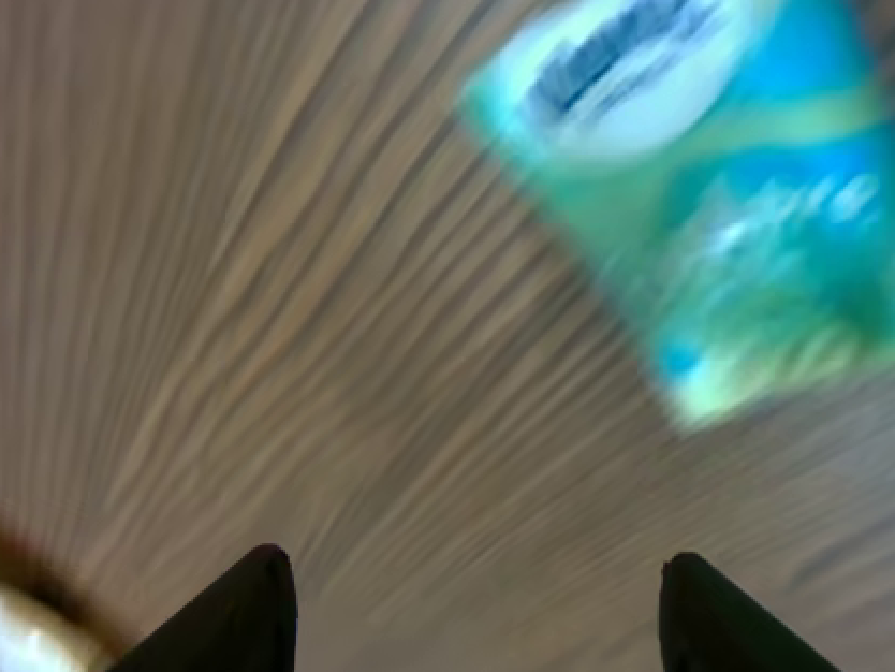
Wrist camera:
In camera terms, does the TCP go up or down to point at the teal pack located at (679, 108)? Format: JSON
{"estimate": "up"}
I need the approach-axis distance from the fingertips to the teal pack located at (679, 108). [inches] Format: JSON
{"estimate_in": 1.1}
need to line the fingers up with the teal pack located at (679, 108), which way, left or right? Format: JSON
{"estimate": "right"}
